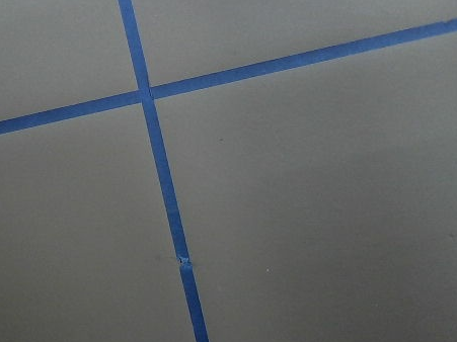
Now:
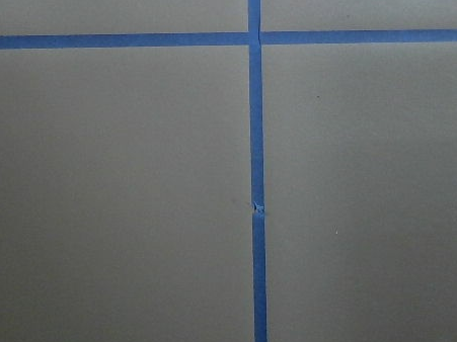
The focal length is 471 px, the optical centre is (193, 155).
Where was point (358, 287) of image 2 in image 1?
[300, 321]
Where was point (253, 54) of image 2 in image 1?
[148, 110]
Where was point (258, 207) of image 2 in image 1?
[184, 260]
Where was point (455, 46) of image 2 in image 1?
[351, 59]
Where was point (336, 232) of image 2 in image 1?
[267, 269]
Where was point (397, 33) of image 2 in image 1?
[288, 59]
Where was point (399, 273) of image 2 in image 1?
[340, 299]
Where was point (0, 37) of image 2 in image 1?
out of view
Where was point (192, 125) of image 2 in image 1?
[102, 192]
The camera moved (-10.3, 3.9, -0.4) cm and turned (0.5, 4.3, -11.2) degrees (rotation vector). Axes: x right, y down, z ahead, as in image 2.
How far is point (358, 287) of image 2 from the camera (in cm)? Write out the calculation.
Same point in image 1: (300, 321)
Lens distortion: small
Without the rotation = (300, 321) rotated by (-0.5, -4.3, 11.2) degrees = (230, 338)
Shift in x = 230 − 358 = -128 px
Pixels from centre = 230 − 193 = 37 px
Depth = (focal length × move right − pixels from centre × move ahead) ÷ shift = (471 × (-10.3) − 37 × (-0.4)) ÷ (-128) = (-4851.3 − (-14.8)) ÷ (-128) = -4836.5 ÷ (-128) = 37.8 cm
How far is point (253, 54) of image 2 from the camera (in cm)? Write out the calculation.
Same point in image 1: (148, 110)
Lens distortion: small
Without the rotation = (148, 110) rotated by (-0.5, -4.3, 11.2) degrees = (122, 102)
Shift in x = 122 − 253 = -131 px
Pixels from centre = 122 − 193 = -71 px
Depth = (focal length × move right − pixels from centre × move ahead) ÷ shift = (471 × (-10.3) − (-71) × (-0.4)) ÷ (-131) = (-4851.3 − 28.4) ÷ (-131) = -4879.7 ÷ (-131) = 37.2 cm
